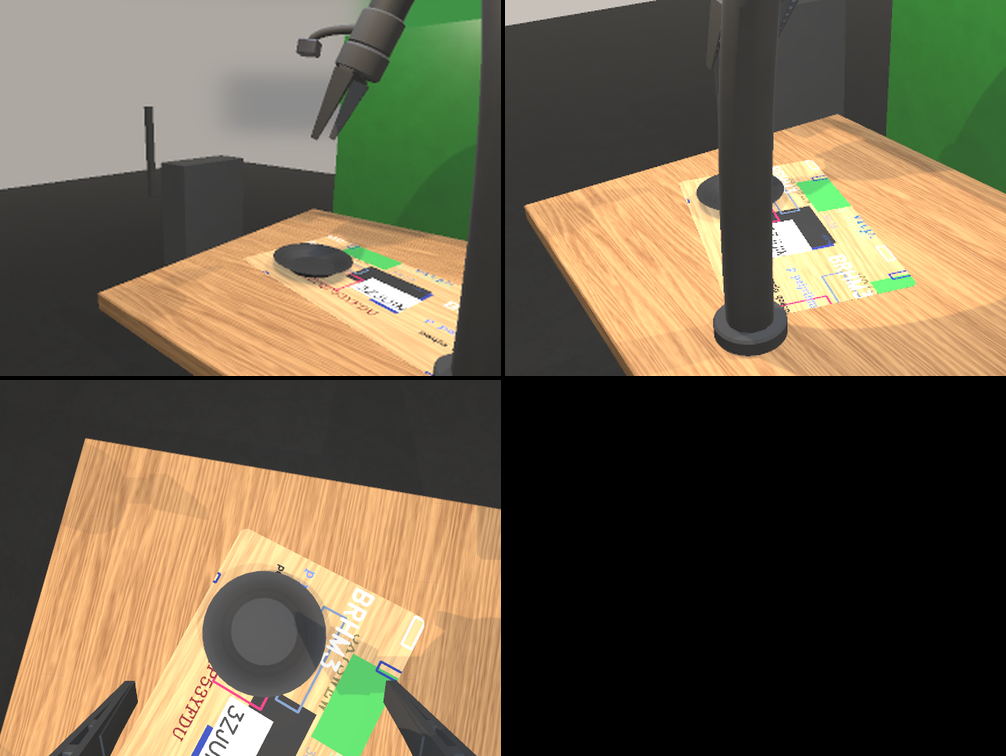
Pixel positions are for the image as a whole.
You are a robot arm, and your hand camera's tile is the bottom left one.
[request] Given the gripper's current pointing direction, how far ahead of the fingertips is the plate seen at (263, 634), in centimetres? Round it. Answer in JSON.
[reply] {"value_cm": 21}
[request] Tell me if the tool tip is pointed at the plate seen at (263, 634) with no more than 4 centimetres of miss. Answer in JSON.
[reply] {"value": false}
